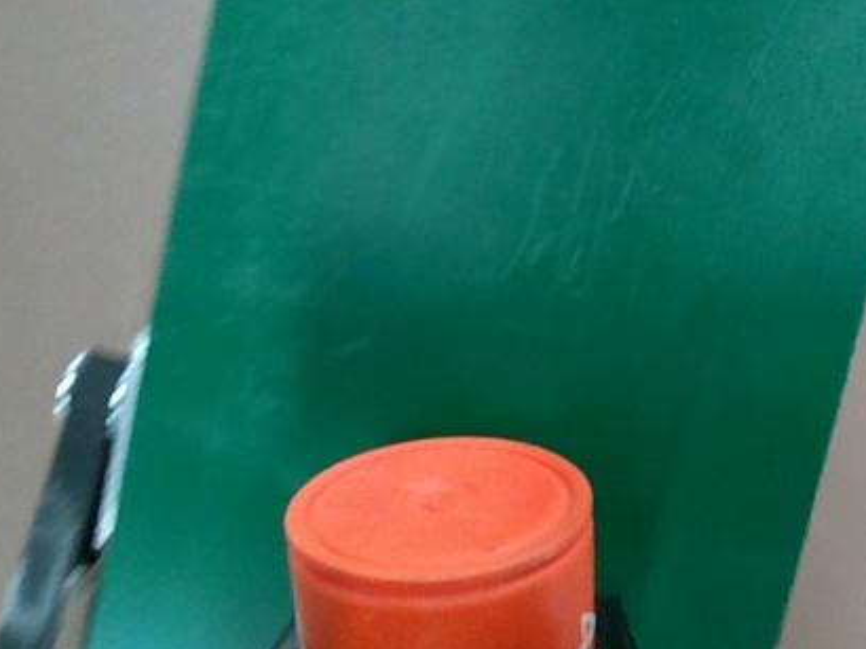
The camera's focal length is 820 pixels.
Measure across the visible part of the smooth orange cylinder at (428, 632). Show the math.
Actual size ≈ 4.2 cm
Edge pixels: (296, 632), (594, 632)
Size in the image = 594 − 296 = 298 px
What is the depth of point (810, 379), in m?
0.17
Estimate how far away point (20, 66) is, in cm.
22.7
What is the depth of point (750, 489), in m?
0.18
